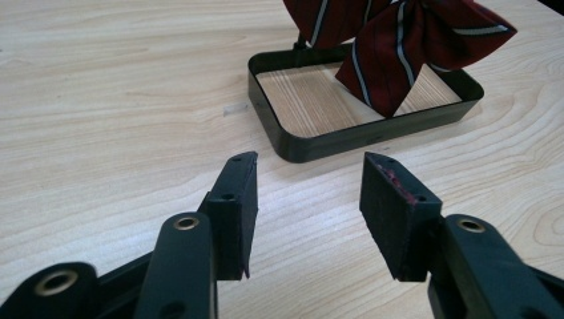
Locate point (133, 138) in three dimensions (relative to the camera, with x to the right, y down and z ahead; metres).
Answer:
(-0.107, -0.015, 0.209)

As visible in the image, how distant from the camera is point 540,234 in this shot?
21.2 cm

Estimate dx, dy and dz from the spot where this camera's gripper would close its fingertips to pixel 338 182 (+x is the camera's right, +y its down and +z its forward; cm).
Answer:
(3.2, 1.1, 10.0)

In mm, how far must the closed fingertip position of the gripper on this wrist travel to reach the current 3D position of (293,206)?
88

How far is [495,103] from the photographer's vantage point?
11.74 inches

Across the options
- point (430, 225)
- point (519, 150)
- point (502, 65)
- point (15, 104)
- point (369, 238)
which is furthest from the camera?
point (502, 65)

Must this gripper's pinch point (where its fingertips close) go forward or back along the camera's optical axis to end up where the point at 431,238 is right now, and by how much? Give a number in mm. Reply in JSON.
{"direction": "back", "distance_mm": 39}

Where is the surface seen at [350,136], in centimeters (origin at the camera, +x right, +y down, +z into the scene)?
(5.1, -1.7, 21.1)

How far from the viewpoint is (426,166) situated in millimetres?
234

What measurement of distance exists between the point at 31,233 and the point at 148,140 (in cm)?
8.6

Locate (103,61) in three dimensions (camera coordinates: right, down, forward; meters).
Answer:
(-0.156, -0.086, 0.251)

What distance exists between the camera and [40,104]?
21.5 cm

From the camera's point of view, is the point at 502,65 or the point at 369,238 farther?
the point at 502,65

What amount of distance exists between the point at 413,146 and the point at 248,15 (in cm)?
23.1

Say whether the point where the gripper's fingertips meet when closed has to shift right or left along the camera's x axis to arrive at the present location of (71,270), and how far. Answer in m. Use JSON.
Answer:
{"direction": "left", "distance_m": 0.052}

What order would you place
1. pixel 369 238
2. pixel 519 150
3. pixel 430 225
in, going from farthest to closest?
pixel 519 150, pixel 369 238, pixel 430 225

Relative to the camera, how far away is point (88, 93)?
227 mm

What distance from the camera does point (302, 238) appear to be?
0.184 metres

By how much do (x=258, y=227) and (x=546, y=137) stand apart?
11.58 inches

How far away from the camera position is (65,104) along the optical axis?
21.8cm

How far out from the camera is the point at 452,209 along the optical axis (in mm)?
214

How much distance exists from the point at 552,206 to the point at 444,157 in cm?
8.8

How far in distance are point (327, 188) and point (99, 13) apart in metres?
0.288

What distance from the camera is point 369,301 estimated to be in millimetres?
168

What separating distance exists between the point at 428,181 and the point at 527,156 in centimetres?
11.3

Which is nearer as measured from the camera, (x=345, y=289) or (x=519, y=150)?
(x=345, y=289)

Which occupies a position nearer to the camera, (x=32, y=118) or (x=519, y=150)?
(x=32, y=118)
